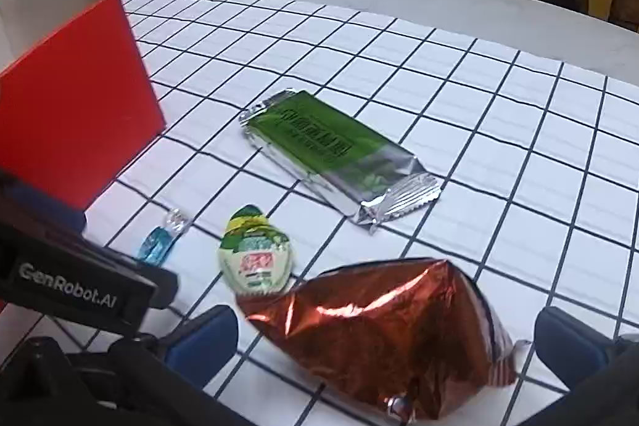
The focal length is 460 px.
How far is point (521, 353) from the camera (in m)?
0.19
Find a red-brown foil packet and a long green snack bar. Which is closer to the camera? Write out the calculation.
Red-brown foil packet: pixel (406, 338), depth ≈ 13.2 cm
Long green snack bar: pixel (365, 174), depth ≈ 23.8 cm
Depths: 13.2 < 23.8
Closer: red-brown foil packet
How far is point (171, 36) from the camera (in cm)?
39.0
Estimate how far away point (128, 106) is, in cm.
25.6
